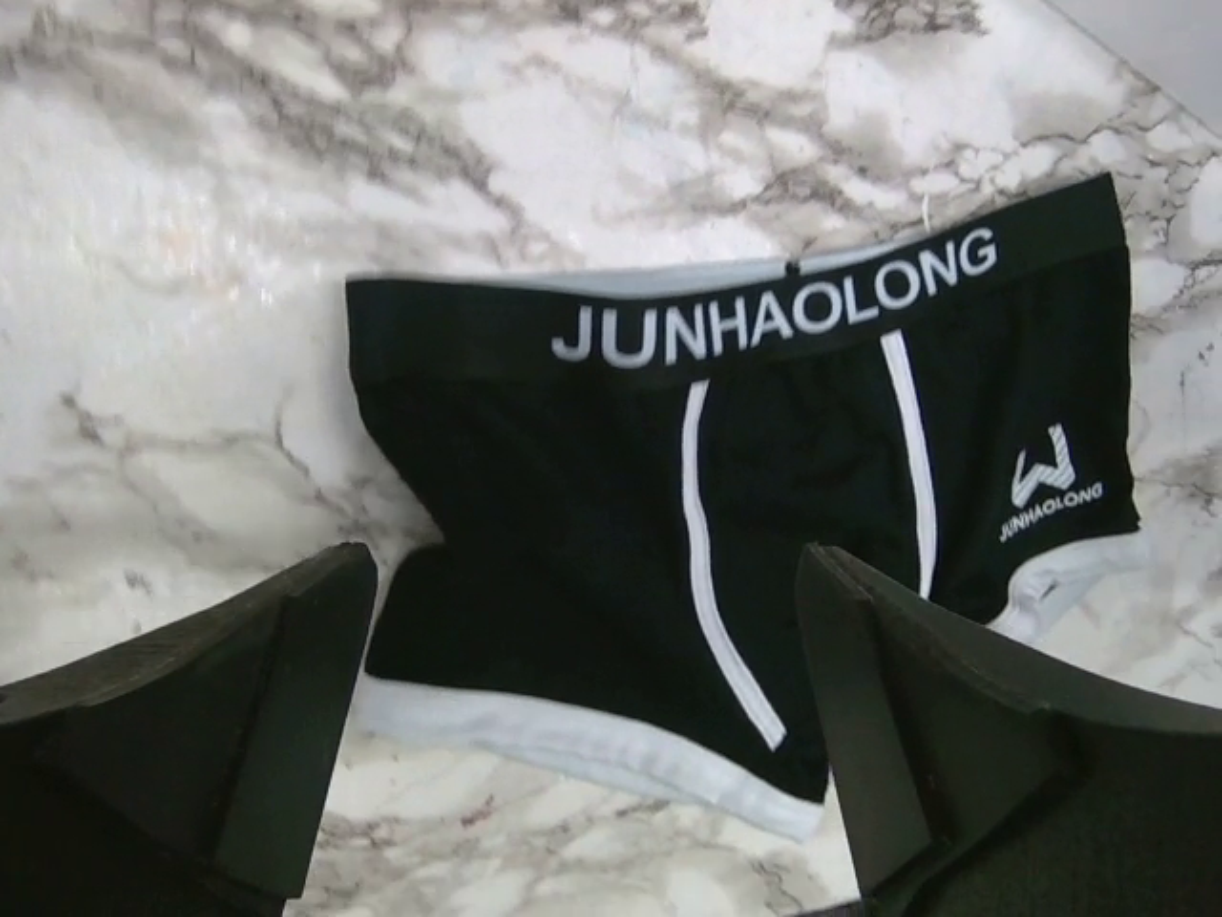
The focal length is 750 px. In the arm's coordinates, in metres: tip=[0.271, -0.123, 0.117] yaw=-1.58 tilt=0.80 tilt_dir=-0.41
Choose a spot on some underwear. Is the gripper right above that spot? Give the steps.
Underwear: pixel (625, 444)
Spot straight below the gripper: (483, 484)
Gap right in the picture ~ 0.047 m
Gap up in the picture ~ 0.011 m
Picture right, in the arm's axes = (cos(yaw), sin(yaw)) = (cos(-1.58), sin(-1.58)) = (-0.009, -1.000)
Picture up, in the arm's axes = (-sin(yaw), cos(yaw)) = (1.000, -0.009)
Move = gap right * picture right + gap up * picture up = 0.047 * (-0.009, -1.000) + 0.011 * (1.000, -0.009) = (0.011, -0.047) m
Goal = tip + move = (0.271, -0.123) + (0.011, -0.047) = (0.282, -0.170) m
Distance to move = sqrt(0.011**2 + (-0.047)**2) = 0.048 m
Lined up (within 0.02 m)? 0.048 >= 0.02, so no
